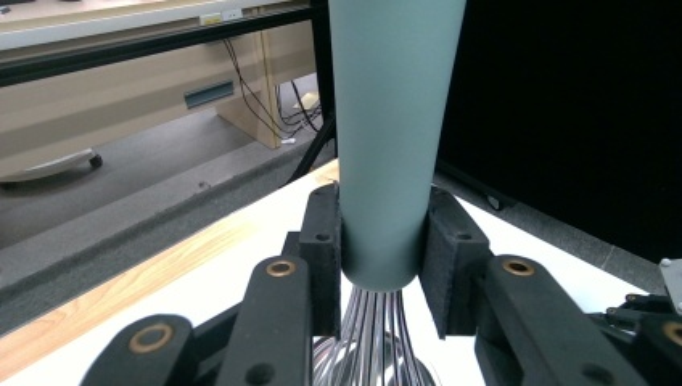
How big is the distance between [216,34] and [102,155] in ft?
3.739

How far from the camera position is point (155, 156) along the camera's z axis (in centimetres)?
173.2

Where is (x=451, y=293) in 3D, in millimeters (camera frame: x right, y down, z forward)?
(25, 23, 80)

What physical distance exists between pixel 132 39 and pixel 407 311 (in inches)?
38.04

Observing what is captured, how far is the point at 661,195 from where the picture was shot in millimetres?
898

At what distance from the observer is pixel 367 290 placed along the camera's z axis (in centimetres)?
9.9

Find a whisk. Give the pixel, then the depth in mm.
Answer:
(393,137), 75 mm

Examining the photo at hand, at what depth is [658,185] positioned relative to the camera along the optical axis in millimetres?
891

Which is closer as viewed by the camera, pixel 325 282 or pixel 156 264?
pixel 325 282

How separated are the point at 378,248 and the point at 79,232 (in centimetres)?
161.0

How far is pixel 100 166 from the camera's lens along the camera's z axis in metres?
1.669

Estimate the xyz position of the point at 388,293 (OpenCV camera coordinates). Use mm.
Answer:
(14, 29, 101)

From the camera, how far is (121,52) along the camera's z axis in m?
0.877

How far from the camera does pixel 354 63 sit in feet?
0.227

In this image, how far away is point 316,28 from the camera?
1.308 metres

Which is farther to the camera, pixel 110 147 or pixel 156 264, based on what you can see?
pixel 110 147

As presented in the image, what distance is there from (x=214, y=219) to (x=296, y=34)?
872 millimetres

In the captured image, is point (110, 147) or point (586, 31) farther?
point (110, 147)
